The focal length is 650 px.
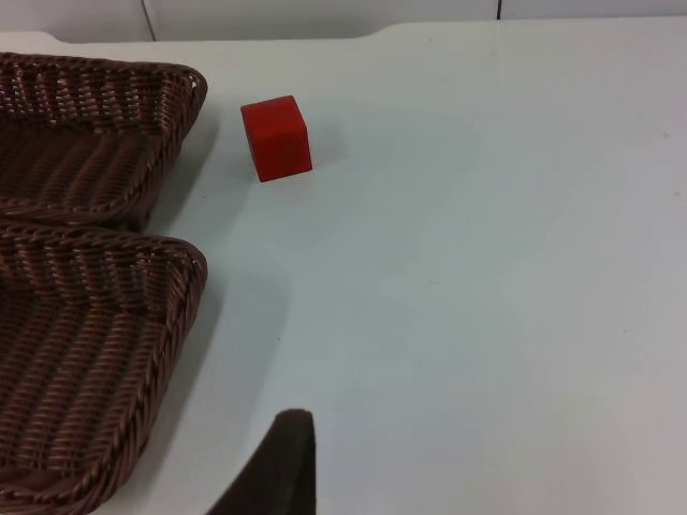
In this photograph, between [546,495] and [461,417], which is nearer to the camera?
[546,495]

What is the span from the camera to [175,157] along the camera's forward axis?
540mm

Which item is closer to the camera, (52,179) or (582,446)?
(582,446)

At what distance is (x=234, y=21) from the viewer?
0.758m

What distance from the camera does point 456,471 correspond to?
0.398m

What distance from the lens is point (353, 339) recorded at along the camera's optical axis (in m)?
0.466

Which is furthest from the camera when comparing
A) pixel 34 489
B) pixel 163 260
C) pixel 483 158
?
pixel 483 158

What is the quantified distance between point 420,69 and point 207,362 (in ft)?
1.279

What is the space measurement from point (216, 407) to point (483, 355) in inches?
7.27

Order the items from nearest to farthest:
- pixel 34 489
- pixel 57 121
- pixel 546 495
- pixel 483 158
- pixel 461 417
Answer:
1. pixel 34 489
2. pixel 546 495
3. pixel 461 417
4. pixel 483 158
5. pixel 57 121

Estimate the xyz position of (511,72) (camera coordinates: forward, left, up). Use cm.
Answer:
(66.1, -17.0, 20.5)

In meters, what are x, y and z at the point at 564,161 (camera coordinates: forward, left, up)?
(0.570, -0.192, 0.099)

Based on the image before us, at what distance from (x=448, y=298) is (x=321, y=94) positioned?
0.286 m

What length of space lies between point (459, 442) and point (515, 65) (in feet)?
1.381

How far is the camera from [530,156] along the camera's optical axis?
0.578 m

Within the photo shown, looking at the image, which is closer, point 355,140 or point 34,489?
point 34,489

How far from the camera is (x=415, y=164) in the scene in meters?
0.583

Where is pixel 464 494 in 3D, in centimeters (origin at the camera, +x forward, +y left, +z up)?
(38.9, -7.2, -12.9)

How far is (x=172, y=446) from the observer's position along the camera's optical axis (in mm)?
424

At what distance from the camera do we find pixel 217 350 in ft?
1.539

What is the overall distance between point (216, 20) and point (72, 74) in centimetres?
21.4

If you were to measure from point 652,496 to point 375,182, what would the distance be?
320 millimetres

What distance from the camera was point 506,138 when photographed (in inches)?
23.45
